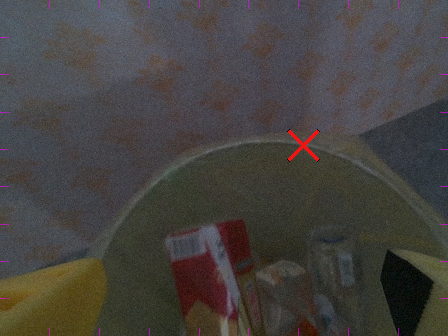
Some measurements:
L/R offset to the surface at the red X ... Right: 55 millimeters.
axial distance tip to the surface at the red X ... 181 millimeters.
